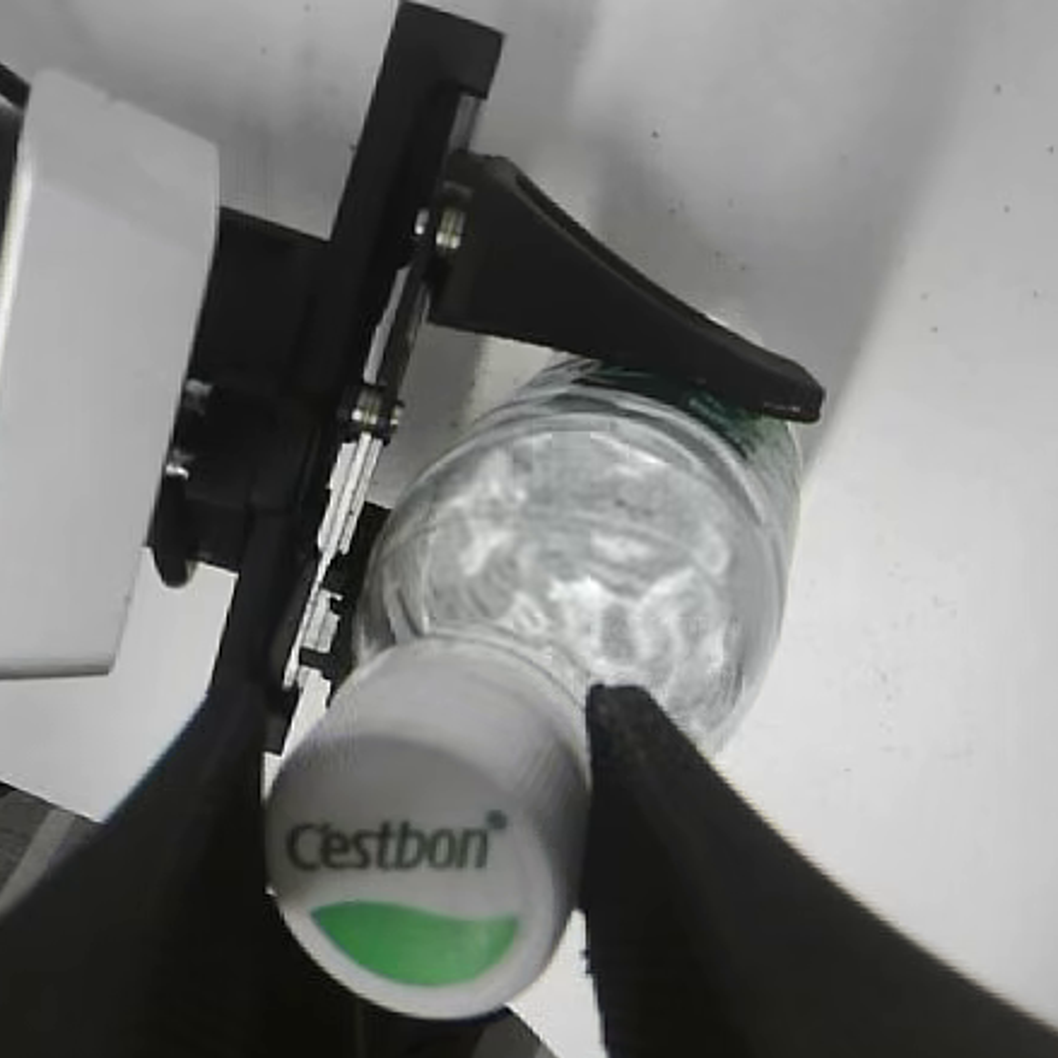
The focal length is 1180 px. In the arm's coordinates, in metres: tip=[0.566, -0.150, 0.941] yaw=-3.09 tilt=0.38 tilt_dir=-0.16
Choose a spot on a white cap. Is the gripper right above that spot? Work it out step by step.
White cap: pixel (427, 861)
Going straight down, the gripper lands at: (429, 782)
Error right in the picture ≈ 0.005 m
Error up in the picture ≈ 0.001 m
Picture right, in the arm's axes = (cos(yaw), sin(yaw)) = (cos(-3.09), sin(-3.09)) = (-0.999, -0.052)
Picture up, in the arm's axes = (-sin(yaw), cos(yaw)) = (0.052, -0.999)
Move = error right × picture right + error up × picture up = 0.005 × (-0.999, -0.052) + 0.001 × (0.052, -0.999) = (-0.005, -0.001) m
New position = tip + move = (0.566, -0.150) + (-0.005, -0.001) = (0.561, -0.151) m
Length of the move = √((-0.005)² + (-0.001)²) = 0.005 m
Lined up (within 0.02 m)? 0.005 < 0.02, so yes
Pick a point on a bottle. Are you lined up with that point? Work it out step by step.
Bottle: pixel (591, 565)
Going straight down, the gripper lands at: (429, 782)
Error right in the picture ≈ 0.006 m
Error up in the picture ≈ 0.008 m
Picture right, in the arm's axes = (cos(yaw), sin(yaw)) = (cos(-3.09), sin(-3.09)) = (-0.999, -0.052)
Picture up, in the arm's axes = (-sin(yaw), cos(yaw)) = (0.052, -0.999)
Move = error right × picture right + error up × picture up = 0.006 × (-0.999, -0.052) + 0.008 × (0.052, -0.999) = (-0.006, -0.008) m
New position = tip + move = (0.566, -0.150) + (-0.006, -0.008) = (0.560, -0.158) m
Length of the move = √((-0.006)² + (-0.008)²) = 0.010 m
Lined up (within 0.02 m)? 0.010 < 0.02, so yes
